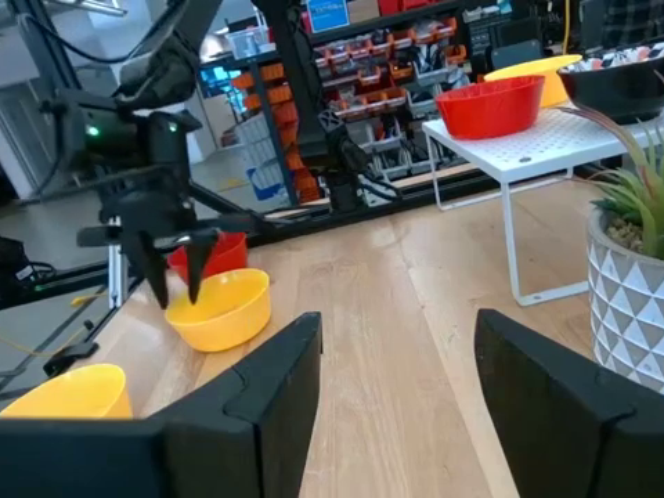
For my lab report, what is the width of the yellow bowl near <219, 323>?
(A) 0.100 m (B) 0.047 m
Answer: (A) 0.100 m
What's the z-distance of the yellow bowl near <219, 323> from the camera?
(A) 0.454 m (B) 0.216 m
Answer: (A) 0.454 m
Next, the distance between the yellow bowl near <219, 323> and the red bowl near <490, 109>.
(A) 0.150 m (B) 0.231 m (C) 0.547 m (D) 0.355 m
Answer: (D) 0.355 m
